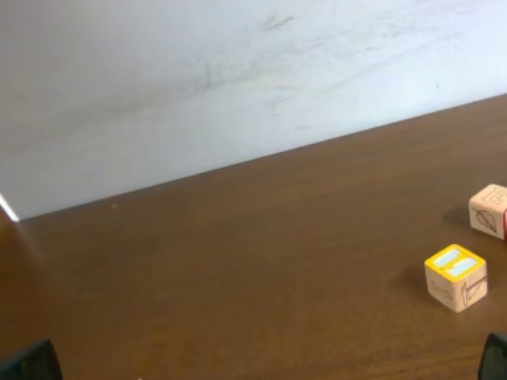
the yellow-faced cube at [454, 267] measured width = 4.2 centimeters
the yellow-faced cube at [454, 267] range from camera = 29.5 centimeters
